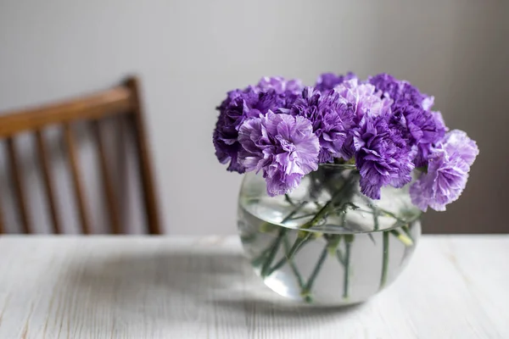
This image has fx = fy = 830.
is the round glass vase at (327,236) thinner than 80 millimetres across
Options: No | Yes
No
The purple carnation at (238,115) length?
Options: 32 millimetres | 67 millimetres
67 millimetres
